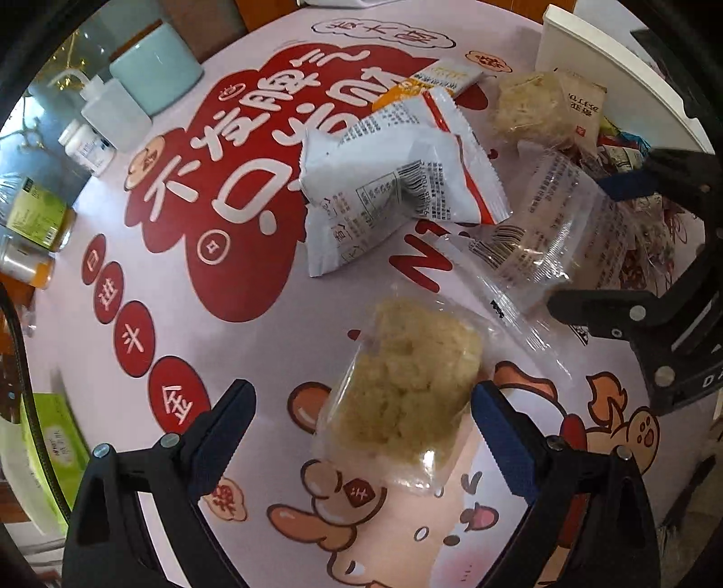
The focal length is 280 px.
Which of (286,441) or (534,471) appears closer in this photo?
(534,471)

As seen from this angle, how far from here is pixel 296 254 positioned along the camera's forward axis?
0.158 meters

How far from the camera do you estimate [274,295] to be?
15.3 cm

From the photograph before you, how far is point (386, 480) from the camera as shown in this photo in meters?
0.103

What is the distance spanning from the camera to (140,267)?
0.566 ft

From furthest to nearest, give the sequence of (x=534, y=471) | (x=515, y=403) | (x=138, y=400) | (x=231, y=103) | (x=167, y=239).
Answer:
(x=231, y=103) > (x=167, y=239) > (x=138, y=400) > (x=515, y=403) > (x=534, y=471)

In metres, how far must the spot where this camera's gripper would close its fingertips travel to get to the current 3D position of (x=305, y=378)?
0.030

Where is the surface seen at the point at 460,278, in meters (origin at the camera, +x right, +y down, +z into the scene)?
(0.055, -0.015, 0.145)

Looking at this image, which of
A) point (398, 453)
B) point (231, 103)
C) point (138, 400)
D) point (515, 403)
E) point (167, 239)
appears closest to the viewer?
point (398, 453)

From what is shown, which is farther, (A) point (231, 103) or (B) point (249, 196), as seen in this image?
(A) point (231, 103)

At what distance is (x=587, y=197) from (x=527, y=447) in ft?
0.412

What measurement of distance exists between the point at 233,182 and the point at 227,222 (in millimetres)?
36

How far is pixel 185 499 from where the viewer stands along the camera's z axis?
0.045m

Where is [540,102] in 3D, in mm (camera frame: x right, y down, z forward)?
(128, -144, 124)

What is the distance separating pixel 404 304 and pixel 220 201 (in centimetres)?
15.3

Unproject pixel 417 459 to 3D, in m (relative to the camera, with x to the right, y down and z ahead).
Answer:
(0.024, 0.063, 0.100)

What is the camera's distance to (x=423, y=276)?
0.483 ft

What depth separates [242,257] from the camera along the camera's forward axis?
0.530 feet

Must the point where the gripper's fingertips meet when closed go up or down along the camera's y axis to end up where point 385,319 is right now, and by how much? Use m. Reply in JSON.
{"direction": "up", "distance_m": 0.029}

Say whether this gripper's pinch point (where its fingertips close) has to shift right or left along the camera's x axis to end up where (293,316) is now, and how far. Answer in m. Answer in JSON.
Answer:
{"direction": "left", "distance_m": 0.036}

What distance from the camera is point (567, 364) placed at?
127mm

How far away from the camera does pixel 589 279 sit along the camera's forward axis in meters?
0.097

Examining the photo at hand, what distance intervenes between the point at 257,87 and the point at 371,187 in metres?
0.234

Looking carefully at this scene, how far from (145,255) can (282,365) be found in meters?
0.154

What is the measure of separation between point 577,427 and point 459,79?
0.268 meters

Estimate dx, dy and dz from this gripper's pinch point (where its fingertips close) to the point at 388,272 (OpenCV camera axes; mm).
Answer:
(16, -53, 19)
